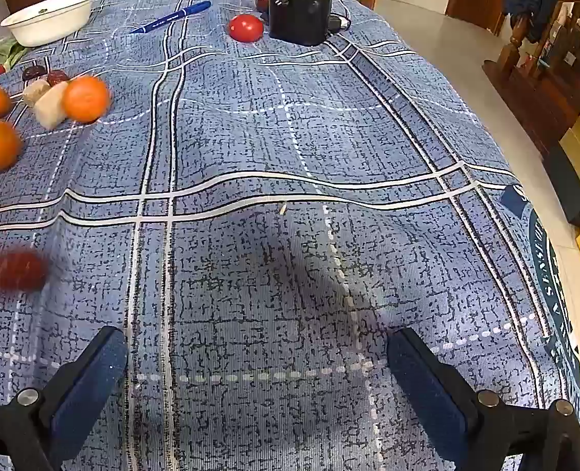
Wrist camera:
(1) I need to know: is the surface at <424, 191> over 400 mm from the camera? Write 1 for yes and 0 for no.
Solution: 0
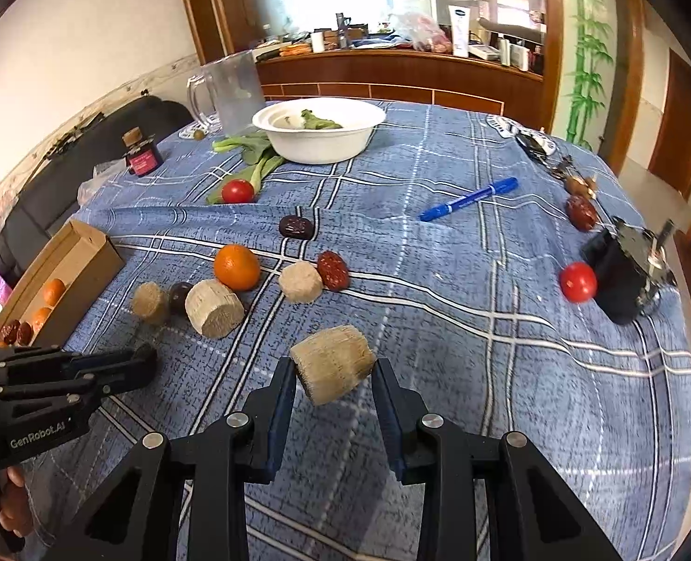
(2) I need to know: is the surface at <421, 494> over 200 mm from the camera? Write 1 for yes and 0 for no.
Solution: 0
